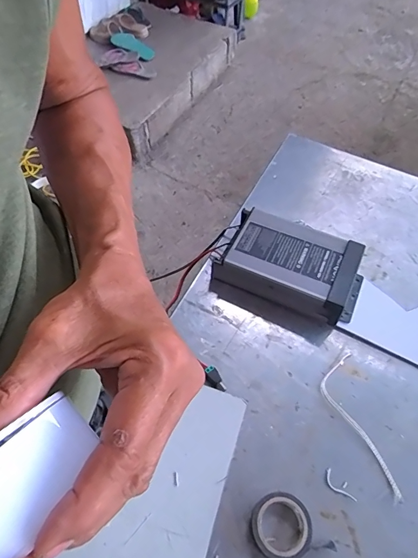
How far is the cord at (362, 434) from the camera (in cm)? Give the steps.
Edges: (342, 356), (395, 503)
True span ≈ 17.8 cm
Span in the image = √((395 - 342)² + (503 - 356)²) = 156 px
Focal length ≈ 400 px
Distance = focal length · true span / span in the image = 400 · 17.8 / 156 = 45.6 cm
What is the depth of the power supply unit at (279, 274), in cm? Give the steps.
Edges: (230, 241), (352, 287)
True span ≈ 17.7 cm
Span in the image = √((352 - 230)² + (287 - 241)²) = 130 px
Distance = focal length · true span / span in the image = 400 · 17.7 / 130 = 54.5 cm
